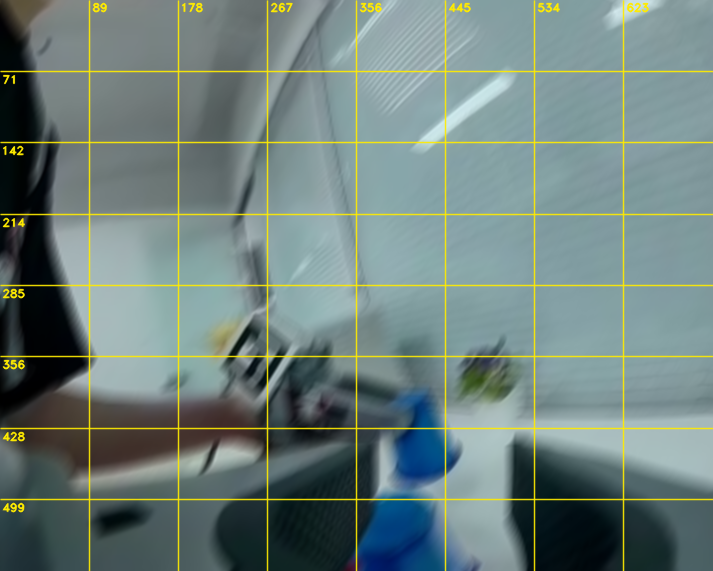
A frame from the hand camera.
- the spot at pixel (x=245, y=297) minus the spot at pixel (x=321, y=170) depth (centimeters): 160
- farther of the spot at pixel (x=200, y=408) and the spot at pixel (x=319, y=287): spot at pixel (x=319, y=287)
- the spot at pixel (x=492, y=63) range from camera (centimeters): 42
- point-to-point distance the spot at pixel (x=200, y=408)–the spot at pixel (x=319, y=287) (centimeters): 93
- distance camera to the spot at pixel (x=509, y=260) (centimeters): 46
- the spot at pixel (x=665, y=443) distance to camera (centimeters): 17
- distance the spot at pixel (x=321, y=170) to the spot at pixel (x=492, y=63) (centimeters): 75
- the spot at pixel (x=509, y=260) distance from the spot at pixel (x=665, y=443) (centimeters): 39
